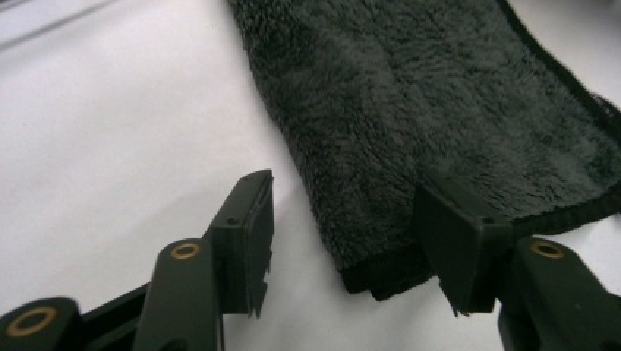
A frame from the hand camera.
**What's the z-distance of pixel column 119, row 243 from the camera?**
~10.9 cm.

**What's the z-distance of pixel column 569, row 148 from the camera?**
~13.6 cm.

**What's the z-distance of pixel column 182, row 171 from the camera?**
~12.4 cm.

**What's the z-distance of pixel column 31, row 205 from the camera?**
~11.0 cm.

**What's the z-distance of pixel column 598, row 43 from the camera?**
~20.1 cm.

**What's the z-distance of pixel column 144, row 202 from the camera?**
~11.7 cm.

